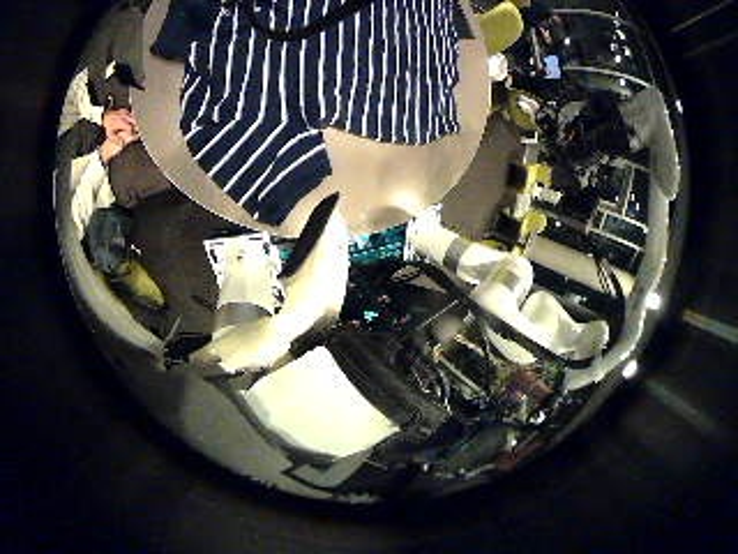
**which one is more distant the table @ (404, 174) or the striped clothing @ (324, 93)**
the table

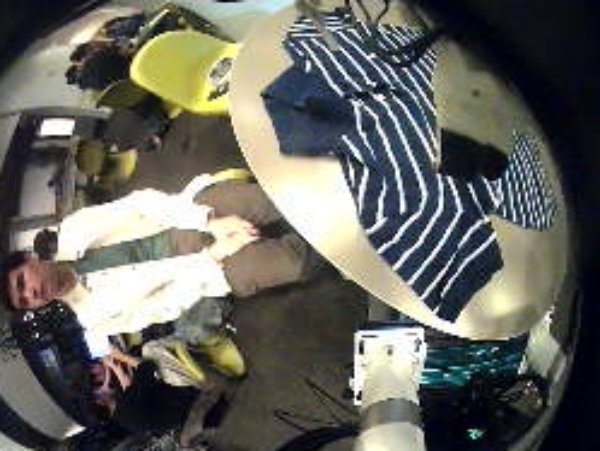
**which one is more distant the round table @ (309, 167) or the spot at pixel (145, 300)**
the spot at pixel (145, 300)

